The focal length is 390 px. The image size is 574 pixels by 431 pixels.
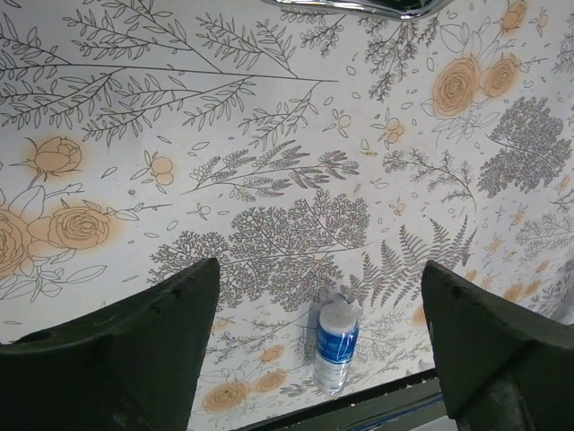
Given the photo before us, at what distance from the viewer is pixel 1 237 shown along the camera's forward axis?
0.638 ft

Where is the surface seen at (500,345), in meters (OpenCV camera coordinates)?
(0.046, 0.028, 0.078)

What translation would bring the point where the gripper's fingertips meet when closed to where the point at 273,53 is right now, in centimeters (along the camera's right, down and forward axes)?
(-1.8, -10.1, 4.5)

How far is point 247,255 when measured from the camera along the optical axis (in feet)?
0.846

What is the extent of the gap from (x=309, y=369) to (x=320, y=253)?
142 millimetres

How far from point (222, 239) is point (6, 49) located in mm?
134

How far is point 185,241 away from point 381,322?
0.728ft

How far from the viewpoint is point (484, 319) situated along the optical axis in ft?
0.281

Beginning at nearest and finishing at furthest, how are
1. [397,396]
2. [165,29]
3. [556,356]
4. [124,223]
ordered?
[556,356] → [165,29] → [124,223] → [397,396]

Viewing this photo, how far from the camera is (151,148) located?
0.197 metres

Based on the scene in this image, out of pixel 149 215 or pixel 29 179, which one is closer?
pixel 29 179

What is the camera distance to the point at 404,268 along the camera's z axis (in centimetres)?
33.5

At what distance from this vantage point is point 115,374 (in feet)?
0.262

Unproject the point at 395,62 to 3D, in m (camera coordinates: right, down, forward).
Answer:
(0.064, -0.090, 0.222)

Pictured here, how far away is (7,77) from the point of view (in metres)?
0.162

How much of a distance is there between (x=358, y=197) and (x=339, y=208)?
0.052ft

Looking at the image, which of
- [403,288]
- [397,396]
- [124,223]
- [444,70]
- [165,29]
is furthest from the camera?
[397,396]

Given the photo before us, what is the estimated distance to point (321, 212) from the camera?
0.859ft

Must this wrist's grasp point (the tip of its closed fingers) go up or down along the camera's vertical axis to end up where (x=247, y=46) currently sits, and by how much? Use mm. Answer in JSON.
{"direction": "up", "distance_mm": 101}

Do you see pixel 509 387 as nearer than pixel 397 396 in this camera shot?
Yes

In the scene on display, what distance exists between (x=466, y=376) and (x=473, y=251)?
303 millimetres

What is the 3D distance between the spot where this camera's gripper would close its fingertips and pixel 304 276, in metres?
0.143

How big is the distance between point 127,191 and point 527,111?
0.293 m

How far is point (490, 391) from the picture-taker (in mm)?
83

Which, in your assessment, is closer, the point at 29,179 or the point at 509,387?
the point at 509,387

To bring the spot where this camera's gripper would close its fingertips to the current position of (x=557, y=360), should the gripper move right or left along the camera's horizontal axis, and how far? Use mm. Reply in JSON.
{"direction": "right", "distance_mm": 32}

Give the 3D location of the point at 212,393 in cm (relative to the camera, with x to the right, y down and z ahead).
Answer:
(-6.1, 14.8, 32.3)
